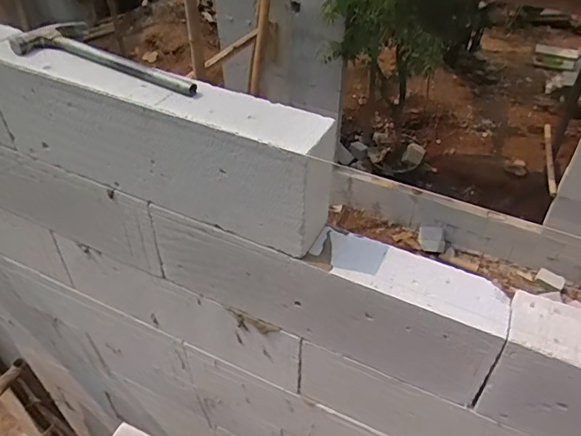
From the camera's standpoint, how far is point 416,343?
29.83 inches

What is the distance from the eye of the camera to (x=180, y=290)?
997 mm

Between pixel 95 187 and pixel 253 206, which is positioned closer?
pixel 253 206

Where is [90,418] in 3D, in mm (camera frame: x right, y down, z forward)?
(-839, 839, 2119)

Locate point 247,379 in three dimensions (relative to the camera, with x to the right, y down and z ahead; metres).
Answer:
(-0.094, 0.358, 1.095)

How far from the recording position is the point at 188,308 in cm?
102.0

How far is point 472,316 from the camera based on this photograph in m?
0.682

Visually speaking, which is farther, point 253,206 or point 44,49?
point 44,49

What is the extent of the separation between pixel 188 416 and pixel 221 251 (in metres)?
0.858

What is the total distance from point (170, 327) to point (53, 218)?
0.351 meters

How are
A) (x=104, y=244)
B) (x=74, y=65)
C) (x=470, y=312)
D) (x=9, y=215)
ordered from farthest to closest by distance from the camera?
1. (x=9, y=215)
2. (x=104, y=244)
3. (x=74, y=65)
4. (x=470, y=312)

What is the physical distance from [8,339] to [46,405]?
0.338 m

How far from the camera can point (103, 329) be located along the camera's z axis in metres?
1.344

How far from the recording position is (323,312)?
2.688ft

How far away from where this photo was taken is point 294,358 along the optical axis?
959mm

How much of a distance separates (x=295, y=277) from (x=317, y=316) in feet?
0.313

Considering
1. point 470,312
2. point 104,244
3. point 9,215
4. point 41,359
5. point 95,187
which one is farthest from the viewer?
point 41,359

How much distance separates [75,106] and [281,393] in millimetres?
706

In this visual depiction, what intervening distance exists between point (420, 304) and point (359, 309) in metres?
0.107

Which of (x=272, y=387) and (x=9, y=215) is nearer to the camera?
(x=272, y=387)

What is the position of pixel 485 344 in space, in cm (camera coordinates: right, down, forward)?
(27.9, 18.1, 67.9)

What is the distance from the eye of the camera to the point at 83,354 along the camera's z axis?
1.578 meters

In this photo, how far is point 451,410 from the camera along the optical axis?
824 mm
